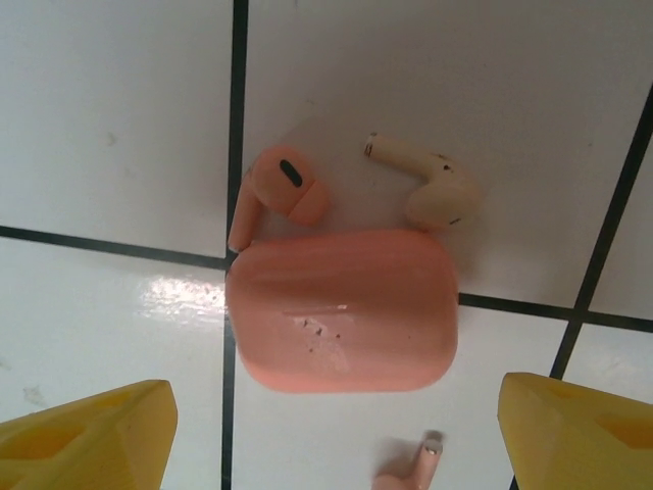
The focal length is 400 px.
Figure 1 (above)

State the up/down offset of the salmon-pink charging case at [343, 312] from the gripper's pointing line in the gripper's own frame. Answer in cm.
up: 1.5 centimetres
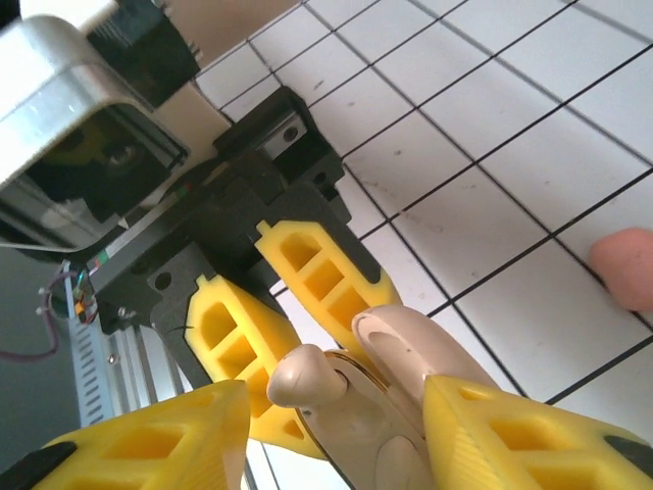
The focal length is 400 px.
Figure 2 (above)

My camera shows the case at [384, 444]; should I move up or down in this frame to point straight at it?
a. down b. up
a
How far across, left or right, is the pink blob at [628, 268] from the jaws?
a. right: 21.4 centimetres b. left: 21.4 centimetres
a
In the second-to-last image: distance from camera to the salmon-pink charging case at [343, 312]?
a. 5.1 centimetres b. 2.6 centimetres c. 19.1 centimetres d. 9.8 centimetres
d
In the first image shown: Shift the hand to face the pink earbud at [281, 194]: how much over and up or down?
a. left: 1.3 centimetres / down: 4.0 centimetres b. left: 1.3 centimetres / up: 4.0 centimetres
b
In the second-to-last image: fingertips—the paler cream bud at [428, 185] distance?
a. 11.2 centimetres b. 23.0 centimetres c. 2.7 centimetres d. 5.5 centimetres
d
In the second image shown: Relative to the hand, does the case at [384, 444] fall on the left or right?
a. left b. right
b
